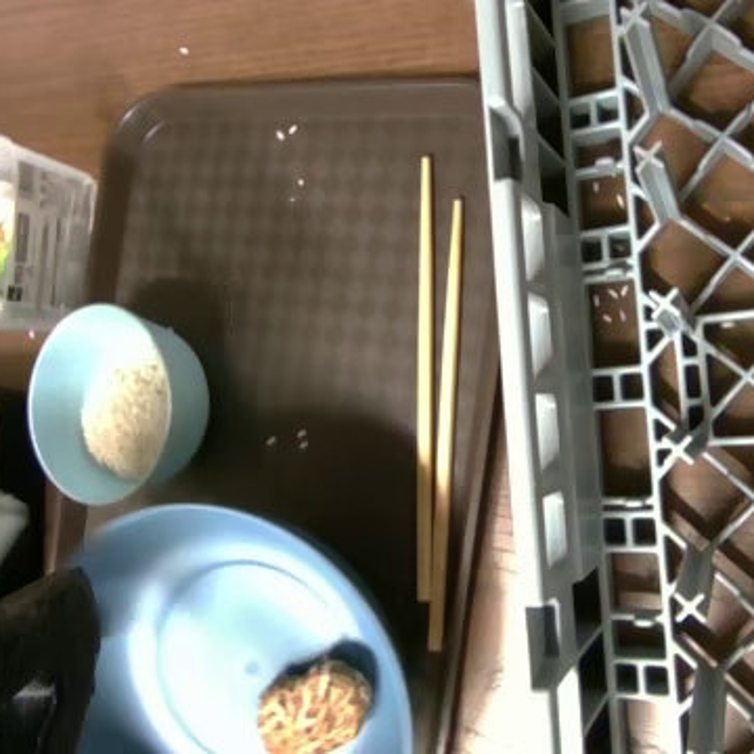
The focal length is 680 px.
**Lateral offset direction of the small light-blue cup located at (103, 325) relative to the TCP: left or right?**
From what I can see, left.

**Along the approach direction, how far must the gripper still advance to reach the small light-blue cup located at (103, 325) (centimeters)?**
32.6cm more.

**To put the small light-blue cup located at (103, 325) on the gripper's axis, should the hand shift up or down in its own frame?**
Move the gripper down.

